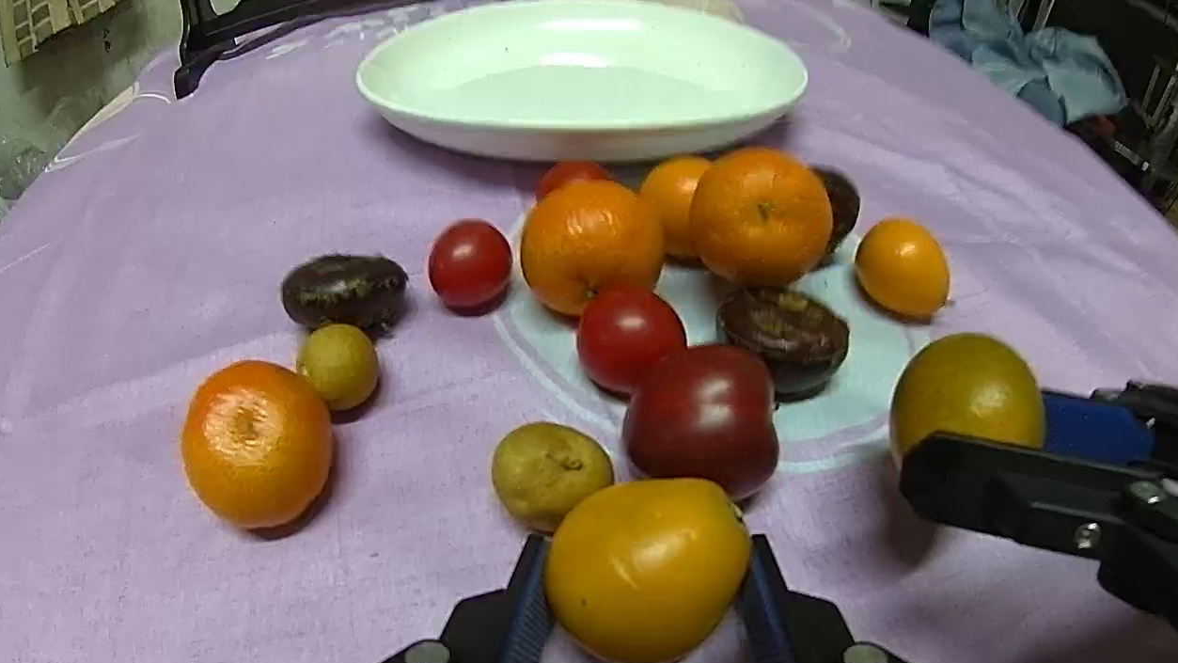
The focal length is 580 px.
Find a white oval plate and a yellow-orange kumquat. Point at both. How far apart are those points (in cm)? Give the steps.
White oval plate: at (584, 78), depth ≈ 31.5 cm
Yellow-orange kumquat: at (645, 569), depth ≈ 10.0 cm
Offset in the image plane ≈ 23.1 cm
Depth offset = 31.5 - 10.0 = 21.5 cm
Straight-line distance = √(offset in the image plane² + depth offset²) = √(23.1² + 21.5²) = 31.6 cm
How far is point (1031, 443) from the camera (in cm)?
10.1
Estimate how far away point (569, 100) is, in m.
0.291
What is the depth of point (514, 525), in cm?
13.9
